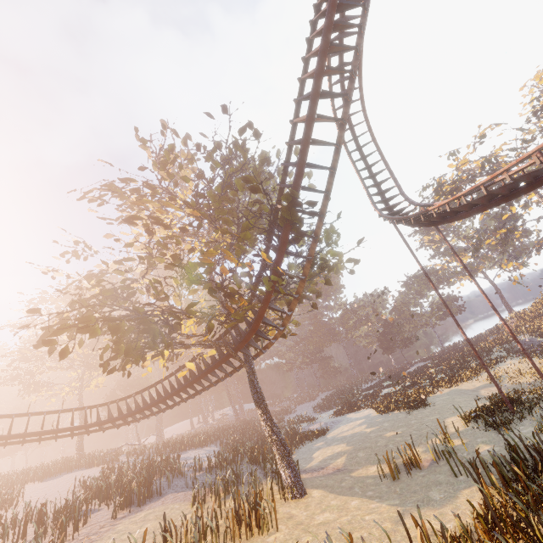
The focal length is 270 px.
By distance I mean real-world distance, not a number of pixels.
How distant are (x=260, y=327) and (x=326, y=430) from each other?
13012mm

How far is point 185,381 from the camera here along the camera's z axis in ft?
59.3

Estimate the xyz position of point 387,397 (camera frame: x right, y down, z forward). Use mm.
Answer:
(12244, 13320, 28703)

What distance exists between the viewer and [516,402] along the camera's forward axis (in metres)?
13.8

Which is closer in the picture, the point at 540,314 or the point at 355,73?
the point at 355,73

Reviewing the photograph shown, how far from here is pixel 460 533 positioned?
255 inches

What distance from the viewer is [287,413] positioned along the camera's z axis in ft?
172

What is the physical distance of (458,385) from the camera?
901 inches

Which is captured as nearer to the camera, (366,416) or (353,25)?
(353,25)

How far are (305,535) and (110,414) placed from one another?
19.2 meters

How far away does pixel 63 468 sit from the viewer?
98.7 ft

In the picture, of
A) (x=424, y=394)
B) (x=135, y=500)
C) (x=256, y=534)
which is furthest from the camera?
(x=424, y=394)

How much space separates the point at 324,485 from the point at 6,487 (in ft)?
105

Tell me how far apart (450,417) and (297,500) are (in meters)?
10.9

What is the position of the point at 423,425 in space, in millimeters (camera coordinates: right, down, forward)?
(9352, 9456, 16672)

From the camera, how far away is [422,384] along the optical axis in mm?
28016

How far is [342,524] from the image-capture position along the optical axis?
8930 mm

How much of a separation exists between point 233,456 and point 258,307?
49.6ft

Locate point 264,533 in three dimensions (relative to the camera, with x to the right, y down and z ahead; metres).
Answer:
(-0.25, 8.98, 9.31)

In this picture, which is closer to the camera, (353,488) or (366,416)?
(353,488)

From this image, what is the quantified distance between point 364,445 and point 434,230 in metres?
59.9

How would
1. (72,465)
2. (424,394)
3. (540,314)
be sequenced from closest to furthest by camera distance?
(424,394)
(72,465)
(540,314)

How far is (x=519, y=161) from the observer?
930 cm
